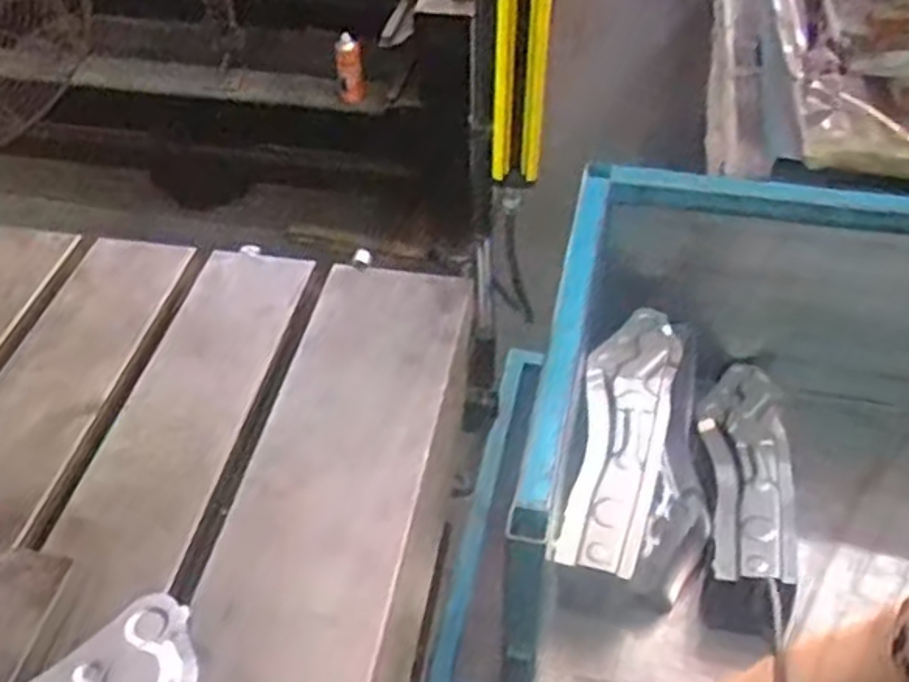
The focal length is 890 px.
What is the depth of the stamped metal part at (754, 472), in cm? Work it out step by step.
Endpoints: (736, 362), (760, 579)
True size ≈ 31.2 cm
Apparent size = sqrt((760 - 736)^2 + (579 - 362)^2) = 218 px
Depth = focal length * true size / apparent size = 890 * 31.2 / 218 = 127.4 cm
